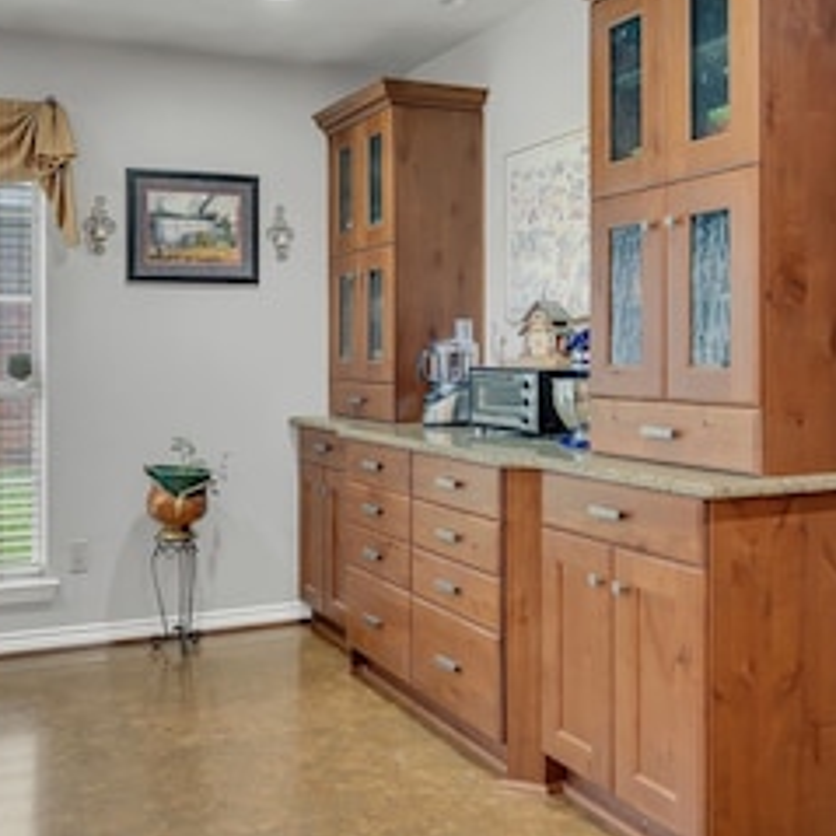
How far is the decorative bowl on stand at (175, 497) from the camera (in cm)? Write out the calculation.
Endpoints: (180, 464), (180, 540)
True span ≈ 32.3 cm
Span in the image = 540 − 464 = 76 px
Focal length ≈ 1070 px
Distance = focal length × true span ÷ span in the image = 1070 × 32.3 ÷ 76 = 454.8 cm
